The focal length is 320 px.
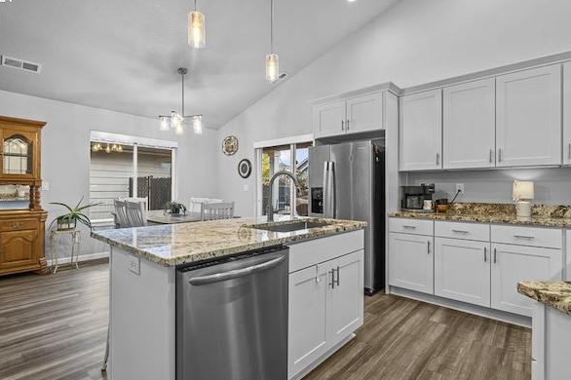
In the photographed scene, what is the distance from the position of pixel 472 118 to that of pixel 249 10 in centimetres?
271

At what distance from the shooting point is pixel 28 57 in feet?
11.7

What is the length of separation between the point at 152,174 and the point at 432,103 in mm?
4664

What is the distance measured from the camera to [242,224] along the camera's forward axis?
223 centimetres

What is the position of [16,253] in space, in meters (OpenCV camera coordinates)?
(-3.40, 0.81, 3.88)

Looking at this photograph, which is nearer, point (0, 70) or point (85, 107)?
point (0, 70)

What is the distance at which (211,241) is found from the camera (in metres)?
1.57

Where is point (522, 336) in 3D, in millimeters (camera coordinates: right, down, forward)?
(1877, 1162, 2511)

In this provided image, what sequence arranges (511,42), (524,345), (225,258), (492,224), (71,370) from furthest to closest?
(511,42) → (492,224) → (524,345) → (71,370) → (225,258)

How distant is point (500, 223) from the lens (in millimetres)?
2782

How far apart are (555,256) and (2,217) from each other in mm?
5756

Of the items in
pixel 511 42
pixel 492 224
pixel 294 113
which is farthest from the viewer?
pixel 294 113

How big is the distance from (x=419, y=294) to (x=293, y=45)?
3579 millimetres

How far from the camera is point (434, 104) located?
3.43m

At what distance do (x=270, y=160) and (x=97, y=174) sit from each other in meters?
2.87

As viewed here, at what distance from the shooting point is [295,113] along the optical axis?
521 cm

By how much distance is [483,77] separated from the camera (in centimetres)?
313

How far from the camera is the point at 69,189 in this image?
4638mm

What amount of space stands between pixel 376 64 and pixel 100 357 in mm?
4352

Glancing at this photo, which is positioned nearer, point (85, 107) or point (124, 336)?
point (124, 336)

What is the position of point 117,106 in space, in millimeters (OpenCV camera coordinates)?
(-2671, -1320, 4977)

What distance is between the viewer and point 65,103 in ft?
15.1

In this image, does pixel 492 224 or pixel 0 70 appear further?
pixel 0 70
